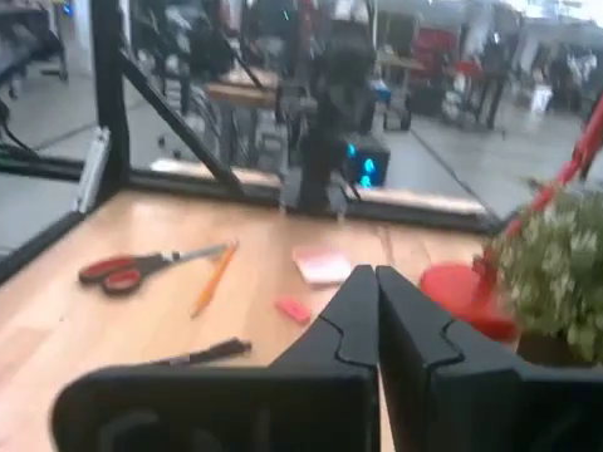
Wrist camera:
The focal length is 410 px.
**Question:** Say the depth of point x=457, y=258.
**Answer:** roughly 0.670 m

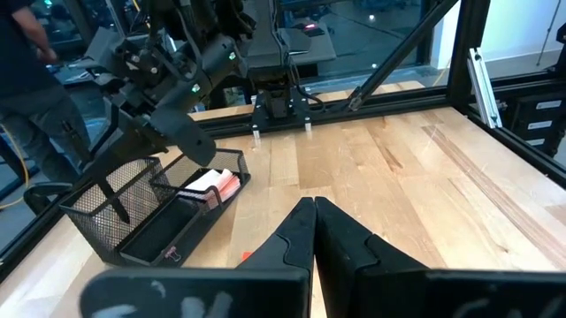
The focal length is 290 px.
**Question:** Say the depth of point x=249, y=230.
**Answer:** roughly 0.371 m

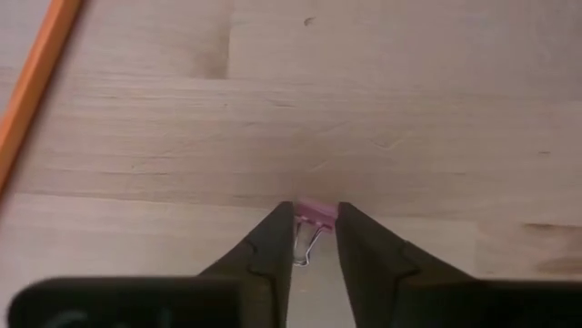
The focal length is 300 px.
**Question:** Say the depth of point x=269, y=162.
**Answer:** roughly 0.105 m

